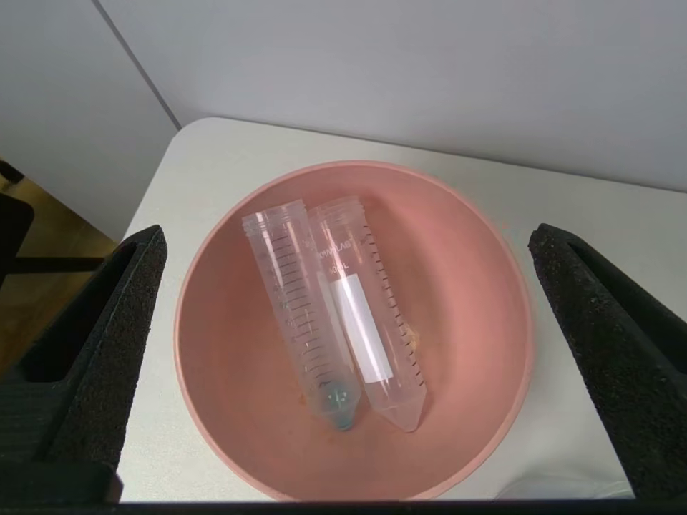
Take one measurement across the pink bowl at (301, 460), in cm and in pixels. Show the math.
Real size ≈ 14.7 cm
Opposite edges: (175, 332), (531, 328)
Apparent size = √((531 − 175)² + (332 − 328)²) = 356 px
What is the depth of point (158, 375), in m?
0.282
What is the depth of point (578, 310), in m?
0.099
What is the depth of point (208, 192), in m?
0.323
